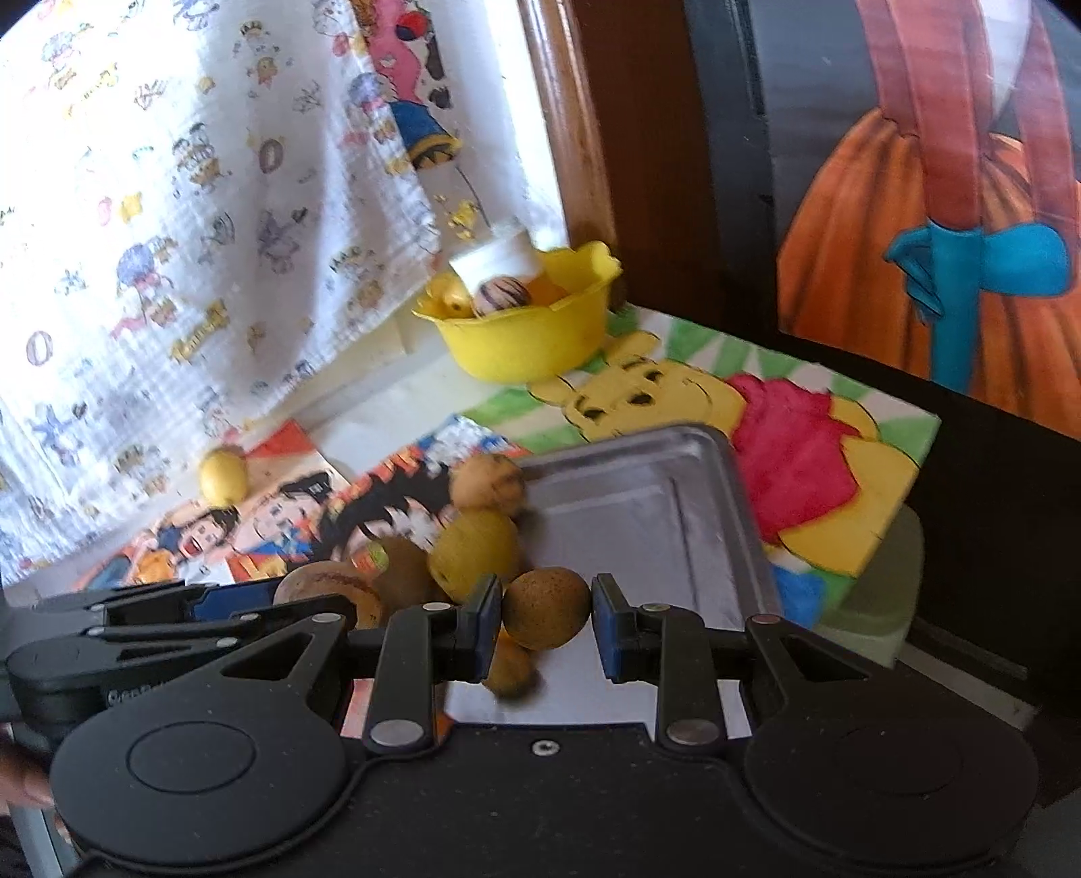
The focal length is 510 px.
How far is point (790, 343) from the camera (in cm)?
68.3
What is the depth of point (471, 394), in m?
0.53
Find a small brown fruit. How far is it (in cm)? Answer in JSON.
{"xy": [546, 605], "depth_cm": 12.4}
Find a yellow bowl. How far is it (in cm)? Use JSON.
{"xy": [534, 342], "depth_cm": 45.4}
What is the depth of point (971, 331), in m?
0.44
